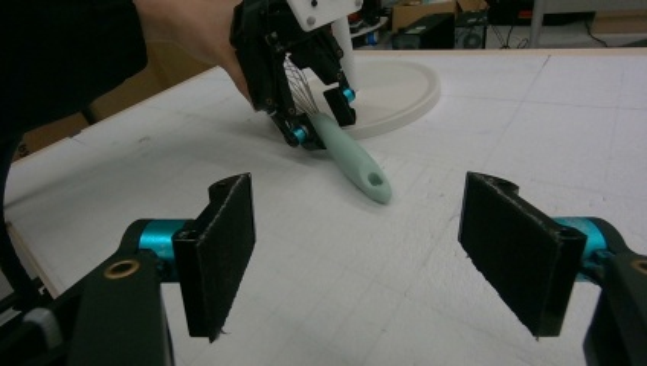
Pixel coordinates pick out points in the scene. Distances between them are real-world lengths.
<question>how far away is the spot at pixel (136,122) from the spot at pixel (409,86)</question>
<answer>The distance is about 42.8 cm.</answer>
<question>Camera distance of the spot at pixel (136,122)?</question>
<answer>Somewhere near 53.2 cm.</answer>
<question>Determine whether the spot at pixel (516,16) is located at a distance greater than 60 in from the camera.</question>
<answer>Yes.</answer>
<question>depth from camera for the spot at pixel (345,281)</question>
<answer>Maybe 20.2 cm.</answer>
